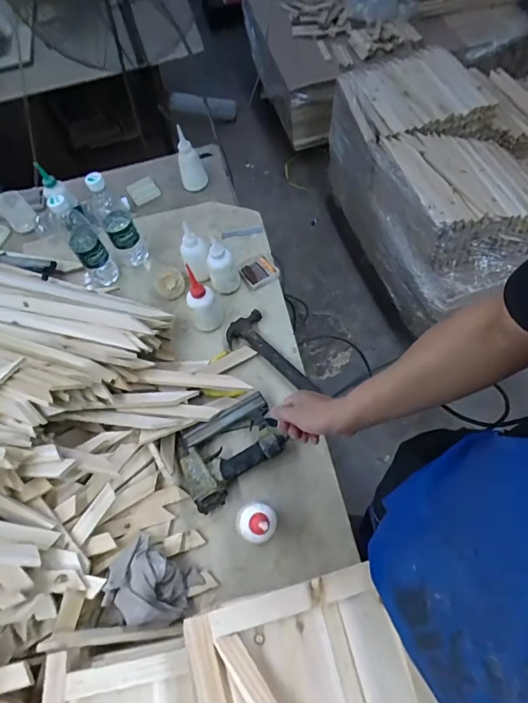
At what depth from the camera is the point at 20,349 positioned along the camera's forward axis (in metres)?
0.750

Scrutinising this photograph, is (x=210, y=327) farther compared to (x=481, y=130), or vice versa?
(x=481, y=130)

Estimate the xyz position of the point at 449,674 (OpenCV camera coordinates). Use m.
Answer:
(0.152, 0.265, 0.338)

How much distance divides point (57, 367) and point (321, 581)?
54.2cm

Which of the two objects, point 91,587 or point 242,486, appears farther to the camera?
point 242,486

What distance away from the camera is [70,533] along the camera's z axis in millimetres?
644

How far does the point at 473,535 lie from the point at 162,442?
0.537 meters

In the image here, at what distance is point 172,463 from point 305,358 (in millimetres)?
892

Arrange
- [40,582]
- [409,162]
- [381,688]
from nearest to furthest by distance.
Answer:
[381,688]
[40,582]
[409,162]

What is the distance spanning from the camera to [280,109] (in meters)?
2.041

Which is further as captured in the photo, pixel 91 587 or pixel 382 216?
pixel 382 216

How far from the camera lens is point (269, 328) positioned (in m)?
0.843

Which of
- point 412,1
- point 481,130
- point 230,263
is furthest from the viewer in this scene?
point 412,1

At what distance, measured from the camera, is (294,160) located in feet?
7.000

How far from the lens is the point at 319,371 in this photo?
5.012 feet

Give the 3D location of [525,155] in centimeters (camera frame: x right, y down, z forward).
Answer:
(90.0, -67.6, 141.9)

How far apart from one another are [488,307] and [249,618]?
436 mm

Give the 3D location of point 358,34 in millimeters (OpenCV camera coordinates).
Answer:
(474, -1594, 2068)

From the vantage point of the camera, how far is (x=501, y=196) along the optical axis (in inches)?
45.94

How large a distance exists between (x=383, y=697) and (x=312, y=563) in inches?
8.46

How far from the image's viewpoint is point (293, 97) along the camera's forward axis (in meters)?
1.900

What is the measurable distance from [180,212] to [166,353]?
0.415m

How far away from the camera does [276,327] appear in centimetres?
84.9
